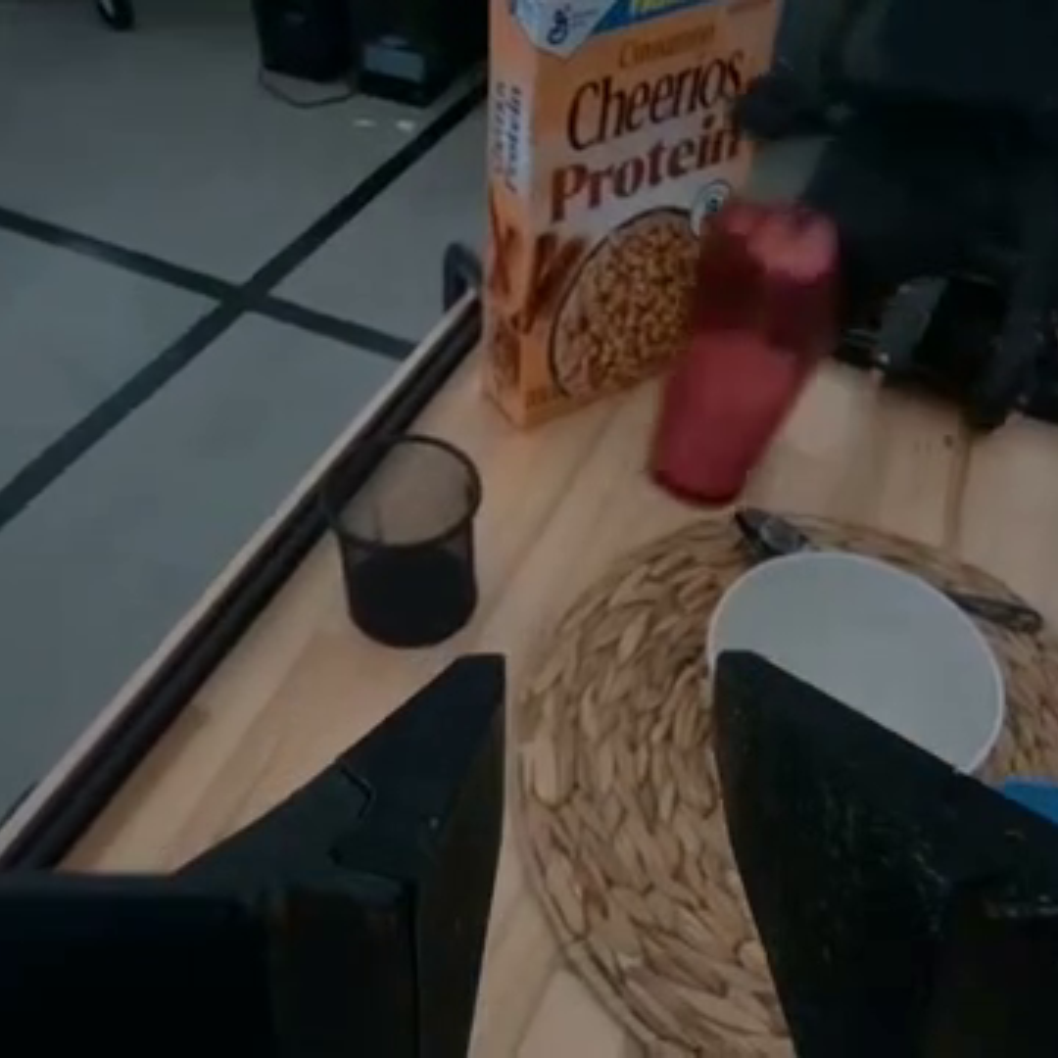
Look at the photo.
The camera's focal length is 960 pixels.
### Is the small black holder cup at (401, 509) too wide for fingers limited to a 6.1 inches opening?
Nope.

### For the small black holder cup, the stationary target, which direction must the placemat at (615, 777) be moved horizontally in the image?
left

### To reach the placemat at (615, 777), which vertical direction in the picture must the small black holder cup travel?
down

